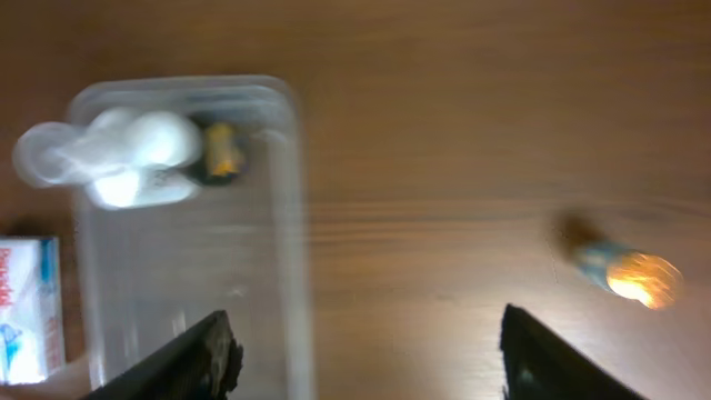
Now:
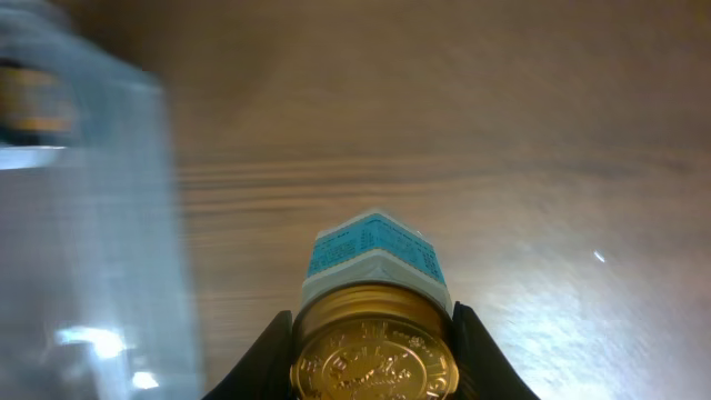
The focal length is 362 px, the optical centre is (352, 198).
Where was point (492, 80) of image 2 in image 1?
[563, 141]
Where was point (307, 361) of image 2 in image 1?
moved
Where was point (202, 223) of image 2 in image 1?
[318, 251]
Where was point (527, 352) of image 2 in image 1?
hidden
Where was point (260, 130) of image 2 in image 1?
[374, 173]
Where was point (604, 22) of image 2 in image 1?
[647, 101]
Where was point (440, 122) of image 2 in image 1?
[522, 172]
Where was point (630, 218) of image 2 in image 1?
[667, 252]
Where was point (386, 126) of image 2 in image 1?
[479, 173]
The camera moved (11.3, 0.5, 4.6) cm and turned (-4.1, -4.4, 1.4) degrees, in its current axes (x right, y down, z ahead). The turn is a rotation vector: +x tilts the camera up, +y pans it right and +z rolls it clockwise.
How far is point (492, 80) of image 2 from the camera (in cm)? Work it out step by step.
In image 1: (563, 141)
Lens distortion: small
Without the rotation = (563, 141) rotated by (4.1, 4.4, -1.4) degrees = (604, 105)
Disparity in x = 604 - 492 = 112 px
Pixels from centre = 604 - 352 = 252 px
Depth = (focal length * move right - pixels from centre * move ahead) / disparity = (362 * 11.3 - 252 * 4.6) / 112 = (4090.6 - 1159.2) / 112 = 2931.4 / 112 = 26.2 cm
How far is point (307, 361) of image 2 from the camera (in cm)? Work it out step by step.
In image 1: it moved, so can't triangulate
Depth ≈ 7.8 cm
